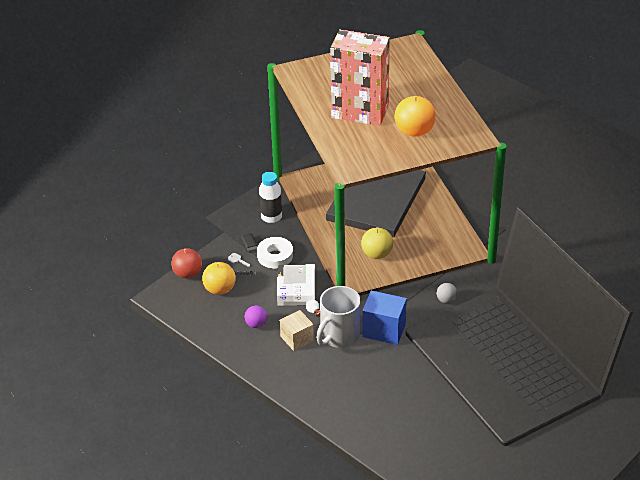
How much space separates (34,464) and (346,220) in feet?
3.32

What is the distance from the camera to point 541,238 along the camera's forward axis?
250.6 centimetres

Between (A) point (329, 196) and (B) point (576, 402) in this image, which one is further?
(A) point (329, 196)

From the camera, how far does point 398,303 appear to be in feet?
8.39

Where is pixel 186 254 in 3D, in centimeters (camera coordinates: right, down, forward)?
(-26.2, 2.9, 269.4)

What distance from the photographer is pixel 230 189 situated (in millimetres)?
3933

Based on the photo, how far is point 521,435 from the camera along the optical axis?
2401 mm

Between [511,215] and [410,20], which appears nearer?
[511,215]

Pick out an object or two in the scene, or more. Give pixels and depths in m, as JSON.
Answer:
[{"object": "box", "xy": [360, 77], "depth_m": 2.527}]

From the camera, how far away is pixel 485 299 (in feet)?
8.68

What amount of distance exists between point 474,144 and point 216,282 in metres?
0.56

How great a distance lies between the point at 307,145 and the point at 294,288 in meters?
1.47

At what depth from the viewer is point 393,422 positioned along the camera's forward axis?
2.44m

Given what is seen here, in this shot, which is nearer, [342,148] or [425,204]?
[342,148]

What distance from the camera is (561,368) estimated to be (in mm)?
2510

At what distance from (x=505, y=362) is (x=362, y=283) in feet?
1.10

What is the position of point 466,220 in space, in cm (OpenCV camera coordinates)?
(30.1, -4.0, 281.5)

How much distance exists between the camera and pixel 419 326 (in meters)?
2.60
